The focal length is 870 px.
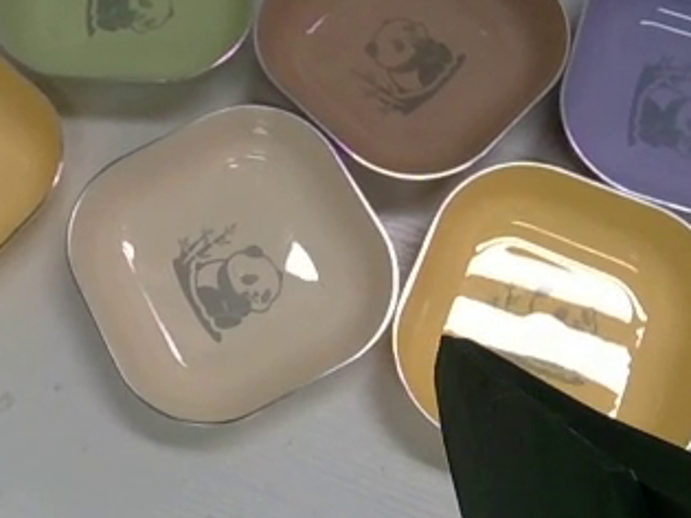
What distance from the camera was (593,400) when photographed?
17.41 inches

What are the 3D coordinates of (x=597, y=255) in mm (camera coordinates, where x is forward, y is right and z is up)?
(456, 124, 2)

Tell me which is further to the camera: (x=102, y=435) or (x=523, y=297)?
(x=523, y=297)

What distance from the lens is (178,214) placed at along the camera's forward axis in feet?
1.478

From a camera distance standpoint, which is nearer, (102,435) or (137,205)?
(102,435)

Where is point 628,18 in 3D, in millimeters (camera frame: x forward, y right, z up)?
(492, 151, 130)

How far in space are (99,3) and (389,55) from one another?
0.166m

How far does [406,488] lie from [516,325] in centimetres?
9.7

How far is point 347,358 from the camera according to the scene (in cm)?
41.9

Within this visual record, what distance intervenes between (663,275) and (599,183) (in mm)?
58

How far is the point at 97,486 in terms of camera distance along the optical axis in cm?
41.1

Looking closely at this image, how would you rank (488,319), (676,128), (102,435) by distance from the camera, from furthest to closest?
(676,128) > (488,319) > (102,435)

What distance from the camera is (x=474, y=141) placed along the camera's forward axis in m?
0.463

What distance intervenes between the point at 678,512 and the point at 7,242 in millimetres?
387

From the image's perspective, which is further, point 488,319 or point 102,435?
point 488,319

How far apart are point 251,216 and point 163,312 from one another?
0.224ft

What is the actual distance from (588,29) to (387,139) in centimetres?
12.0

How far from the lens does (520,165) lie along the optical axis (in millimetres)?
438

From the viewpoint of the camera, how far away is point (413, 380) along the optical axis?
0.420 m

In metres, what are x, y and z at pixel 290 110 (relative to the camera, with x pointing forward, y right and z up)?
(0.472, -0.031, 0.081)

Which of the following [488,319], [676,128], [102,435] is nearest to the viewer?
[102,435]

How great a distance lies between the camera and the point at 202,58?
473 mm

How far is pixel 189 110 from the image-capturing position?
467 mm
